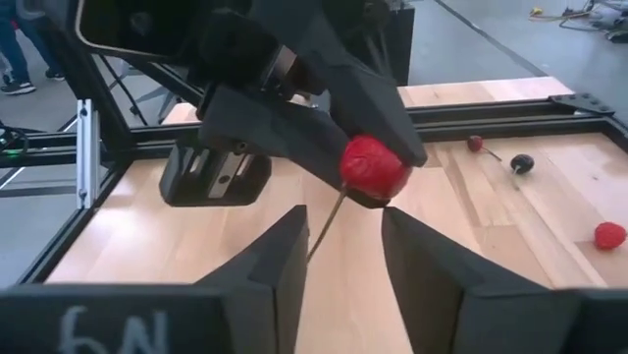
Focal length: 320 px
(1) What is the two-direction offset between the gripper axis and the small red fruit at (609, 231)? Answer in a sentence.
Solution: In the gripper's frame, pointing the fingers straight at the small red fruit at (609, 231) calls for a shift of 28.3 cm right and 10.6 cm down.
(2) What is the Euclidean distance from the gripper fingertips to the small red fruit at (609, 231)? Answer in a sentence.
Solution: The gap between the jaw tips and the small red fruit at (609, 231) is about 35.0 cm.
